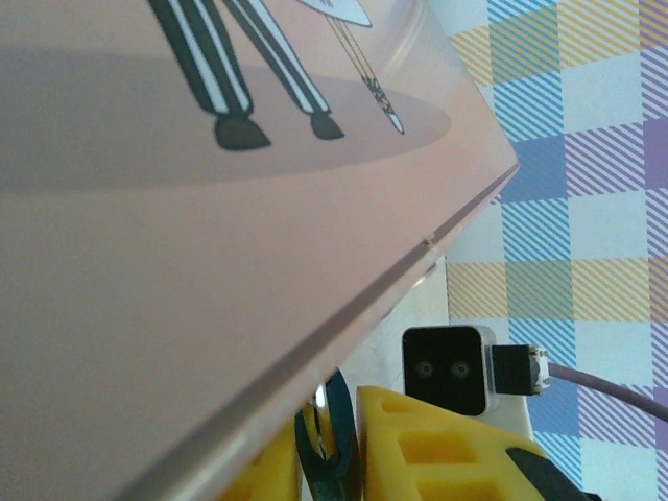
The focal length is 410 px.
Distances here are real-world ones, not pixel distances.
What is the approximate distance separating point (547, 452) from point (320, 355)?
0.706 m

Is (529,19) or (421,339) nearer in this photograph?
(421,339)

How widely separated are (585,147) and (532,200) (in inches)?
3.73

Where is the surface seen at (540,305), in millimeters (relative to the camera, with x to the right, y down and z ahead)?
(314, 79, 602)

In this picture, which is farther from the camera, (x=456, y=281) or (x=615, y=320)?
(x=456, y=281)

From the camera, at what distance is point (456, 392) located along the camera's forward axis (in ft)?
0.625

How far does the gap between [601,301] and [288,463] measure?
2.079 ft

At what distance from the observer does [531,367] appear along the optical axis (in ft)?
0.613

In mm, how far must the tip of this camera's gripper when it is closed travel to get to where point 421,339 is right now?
124

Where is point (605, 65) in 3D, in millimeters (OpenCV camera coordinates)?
(366, -246, 533)

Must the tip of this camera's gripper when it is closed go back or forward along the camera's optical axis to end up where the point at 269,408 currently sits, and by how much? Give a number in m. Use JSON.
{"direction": "back", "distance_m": 0.034}

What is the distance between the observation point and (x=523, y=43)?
0.578 metres

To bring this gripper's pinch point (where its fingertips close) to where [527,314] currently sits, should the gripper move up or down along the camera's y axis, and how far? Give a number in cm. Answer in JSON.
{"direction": "down", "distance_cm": 5.9}

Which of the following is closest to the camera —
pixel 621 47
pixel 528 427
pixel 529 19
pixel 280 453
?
pixel 280 453

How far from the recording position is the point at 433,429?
7.0 cm

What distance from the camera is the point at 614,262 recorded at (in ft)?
1.809

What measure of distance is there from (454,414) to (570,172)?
600 millimetres

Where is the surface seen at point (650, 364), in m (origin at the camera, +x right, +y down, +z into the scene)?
(0.432, 0.151, 0.542)

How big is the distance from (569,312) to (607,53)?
1.154ft

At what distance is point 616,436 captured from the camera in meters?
0.571

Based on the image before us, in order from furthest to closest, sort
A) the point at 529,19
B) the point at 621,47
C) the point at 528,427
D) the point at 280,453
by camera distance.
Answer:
the point at 529,19 > the point at 621,47 > the point at 528,427 > the point at 280,453

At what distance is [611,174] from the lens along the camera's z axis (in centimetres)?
54.3

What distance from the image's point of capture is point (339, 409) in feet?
0.255

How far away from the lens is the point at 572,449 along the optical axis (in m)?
0.600

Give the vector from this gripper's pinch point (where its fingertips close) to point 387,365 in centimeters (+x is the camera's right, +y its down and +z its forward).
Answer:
(5.8, 7.8, 31.4)
